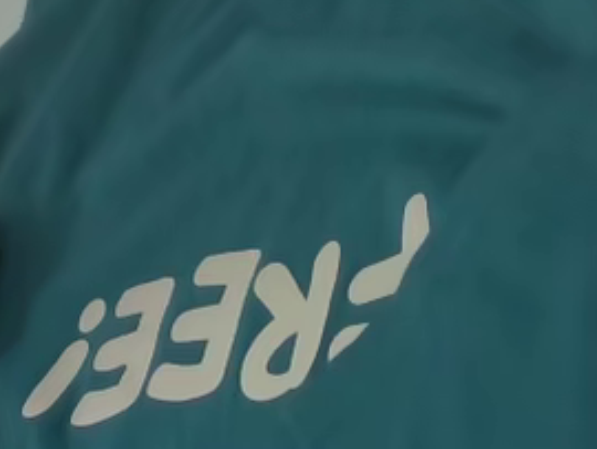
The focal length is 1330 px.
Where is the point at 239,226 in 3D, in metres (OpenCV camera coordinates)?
(-0.019, 0.001, 0.433)

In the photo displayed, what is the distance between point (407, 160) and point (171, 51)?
179 mm

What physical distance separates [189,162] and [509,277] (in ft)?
0.60

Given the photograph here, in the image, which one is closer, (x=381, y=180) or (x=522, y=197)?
(x=522, y=197)

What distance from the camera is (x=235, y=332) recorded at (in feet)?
1.32

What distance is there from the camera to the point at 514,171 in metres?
0.34

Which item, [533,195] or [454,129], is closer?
[533,195]

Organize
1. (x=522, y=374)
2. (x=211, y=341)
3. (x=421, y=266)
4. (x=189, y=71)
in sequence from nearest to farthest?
(x=522, y=374) → (x=421, y=266) → (x=211, y=341) → (x=189, y=71)

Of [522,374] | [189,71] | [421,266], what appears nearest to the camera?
[522,374]

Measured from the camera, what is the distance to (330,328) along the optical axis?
36.9cm

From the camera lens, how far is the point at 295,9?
483 mm

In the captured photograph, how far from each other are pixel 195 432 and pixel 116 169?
0.16 m

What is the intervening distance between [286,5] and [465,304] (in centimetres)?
19.4

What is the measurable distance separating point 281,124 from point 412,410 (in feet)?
0.49

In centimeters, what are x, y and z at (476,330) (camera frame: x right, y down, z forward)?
(4.3, 2.5, 32.1)

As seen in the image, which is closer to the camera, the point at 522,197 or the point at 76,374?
the point at 522,197

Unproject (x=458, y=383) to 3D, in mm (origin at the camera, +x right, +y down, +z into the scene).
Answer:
(38, 38, 316)

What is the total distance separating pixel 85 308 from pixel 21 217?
82mm

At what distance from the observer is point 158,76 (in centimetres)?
53.3

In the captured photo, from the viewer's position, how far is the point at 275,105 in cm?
45.4

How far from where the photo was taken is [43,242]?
525 millimetres

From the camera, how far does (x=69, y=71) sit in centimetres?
58.0

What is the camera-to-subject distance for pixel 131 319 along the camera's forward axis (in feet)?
1.48
